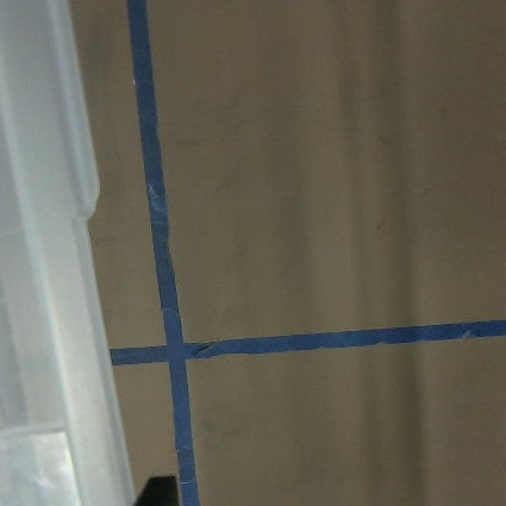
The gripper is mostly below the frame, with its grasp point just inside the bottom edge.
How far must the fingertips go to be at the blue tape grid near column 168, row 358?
Estimated at 0.191 m.
